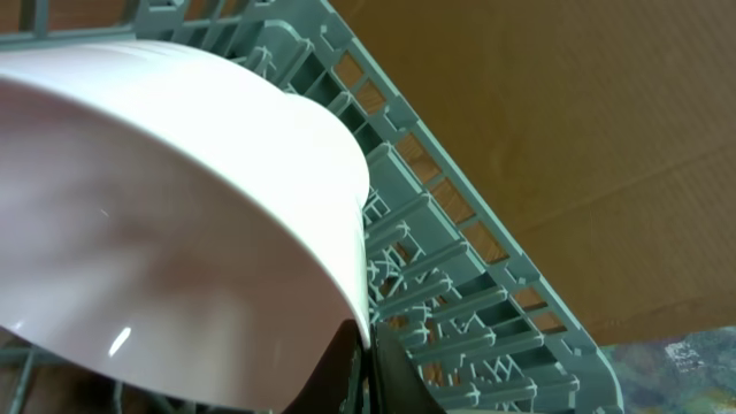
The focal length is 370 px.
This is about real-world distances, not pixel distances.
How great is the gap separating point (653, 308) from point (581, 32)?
0.352 m

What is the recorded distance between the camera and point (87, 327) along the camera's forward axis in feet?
0.419

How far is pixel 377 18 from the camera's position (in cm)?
47.3

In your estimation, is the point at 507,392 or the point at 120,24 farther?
the point at 507,392

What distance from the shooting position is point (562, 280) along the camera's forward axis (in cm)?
50.7

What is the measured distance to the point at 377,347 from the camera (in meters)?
0.076

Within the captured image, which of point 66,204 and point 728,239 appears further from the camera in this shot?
point 728,239

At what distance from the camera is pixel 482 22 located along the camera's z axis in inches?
16.64

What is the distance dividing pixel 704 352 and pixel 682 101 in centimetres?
32.7

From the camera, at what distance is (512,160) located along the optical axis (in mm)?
471

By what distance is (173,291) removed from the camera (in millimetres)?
143

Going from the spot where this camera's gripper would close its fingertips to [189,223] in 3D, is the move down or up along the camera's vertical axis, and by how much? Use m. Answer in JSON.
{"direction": "up", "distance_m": 0.028}

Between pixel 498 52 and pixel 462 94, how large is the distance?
6.2cm

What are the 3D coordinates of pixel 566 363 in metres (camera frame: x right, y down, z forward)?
(0.202, 0.159, 0.371)

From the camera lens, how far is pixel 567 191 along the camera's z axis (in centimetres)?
45.7

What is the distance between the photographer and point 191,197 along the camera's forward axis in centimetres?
13.4

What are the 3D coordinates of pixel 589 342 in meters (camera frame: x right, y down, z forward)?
(0.216, 0.132, 0.355)

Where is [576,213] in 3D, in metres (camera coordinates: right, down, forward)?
(0.264, 0.010, 0.463)

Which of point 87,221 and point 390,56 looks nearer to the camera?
point 87,221

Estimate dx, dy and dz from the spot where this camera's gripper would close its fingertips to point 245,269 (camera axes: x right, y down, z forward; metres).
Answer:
(-0.047, -0.010, 0.051)

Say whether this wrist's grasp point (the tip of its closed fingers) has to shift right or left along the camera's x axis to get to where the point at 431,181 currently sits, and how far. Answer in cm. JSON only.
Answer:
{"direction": "right", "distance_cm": 6.3}

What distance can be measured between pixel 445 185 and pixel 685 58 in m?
0.264

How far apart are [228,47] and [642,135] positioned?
16.84 inches

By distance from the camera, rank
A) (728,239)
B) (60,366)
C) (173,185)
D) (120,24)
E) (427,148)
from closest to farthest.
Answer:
(173,185) → (60,366) → (120,24) → (427,148) → (728,239)

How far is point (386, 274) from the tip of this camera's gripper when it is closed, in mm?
235

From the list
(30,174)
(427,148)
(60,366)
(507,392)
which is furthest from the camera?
(427,148)

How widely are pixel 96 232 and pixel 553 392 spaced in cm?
39.7
